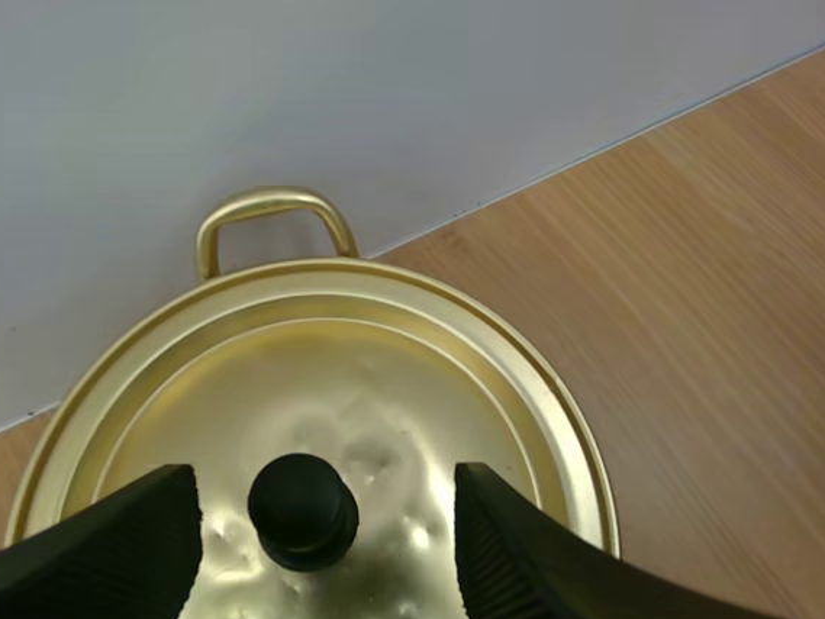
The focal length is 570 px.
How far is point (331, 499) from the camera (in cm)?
13.9
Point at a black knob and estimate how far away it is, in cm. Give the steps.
Position in the image: (302, 509)
Edge pixels: (276, 458), (330, 566)
Apparent size = √((330 - 276)² + (566 - 458)²) = 121 px
True size ≈ 3.2 cm
Distance = focal length · true size / apparent size = 570 · 3.2 / 121 = 15.1 cm
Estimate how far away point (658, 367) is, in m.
0.258
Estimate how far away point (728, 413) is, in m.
0.249
